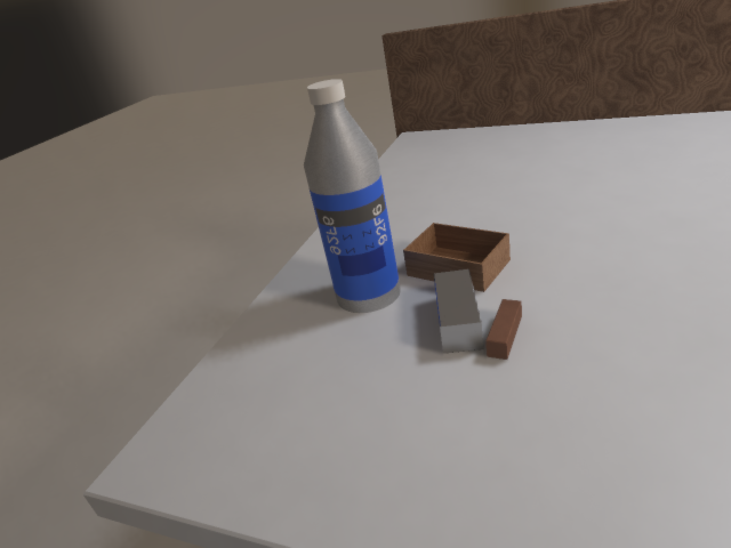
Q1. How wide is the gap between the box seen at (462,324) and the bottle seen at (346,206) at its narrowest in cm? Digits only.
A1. 4

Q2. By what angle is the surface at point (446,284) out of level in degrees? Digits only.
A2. 0

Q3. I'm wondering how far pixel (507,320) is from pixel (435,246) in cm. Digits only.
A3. 18

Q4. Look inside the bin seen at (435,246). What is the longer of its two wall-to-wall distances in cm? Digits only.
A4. 9

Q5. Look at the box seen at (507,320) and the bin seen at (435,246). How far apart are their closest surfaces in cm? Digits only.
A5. 4

